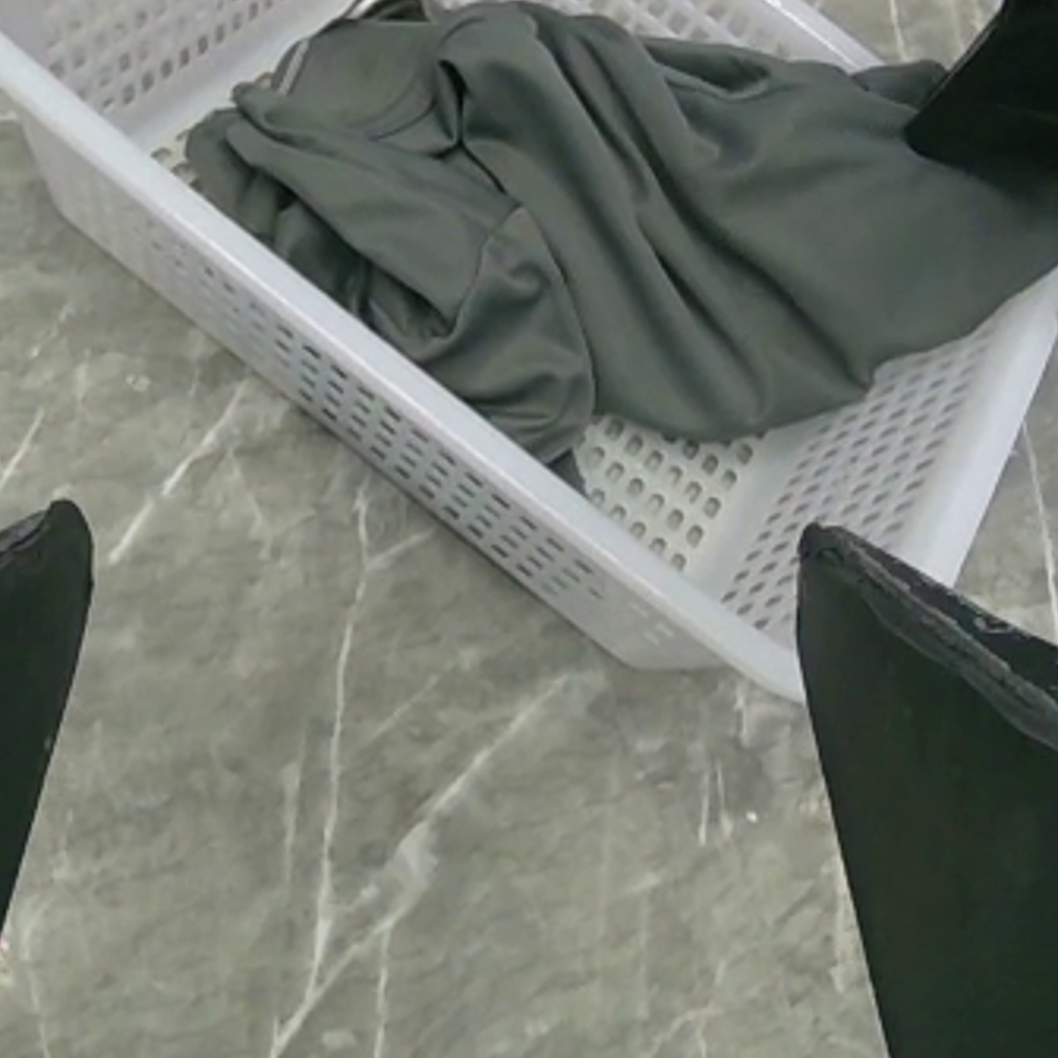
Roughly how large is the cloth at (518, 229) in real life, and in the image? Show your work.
Actual size ≈ 29.2 cm
Edges: (200, 181), (1000, 302)
Size in the image = √((1000 - 200)² + (302 - 181)²) = 809 px
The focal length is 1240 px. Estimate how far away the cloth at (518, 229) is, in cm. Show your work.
Depth = focal length × actual size / size in the image = 1240 × 29.2 / 809 = 44.8 cm
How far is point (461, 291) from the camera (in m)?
0.400
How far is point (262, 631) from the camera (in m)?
0.393
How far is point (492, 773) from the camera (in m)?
0.396
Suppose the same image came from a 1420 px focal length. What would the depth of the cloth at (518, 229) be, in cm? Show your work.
Depth = focal length × actual size / size in the image = 1420 × 29.2 / 809 = 51.3 cm
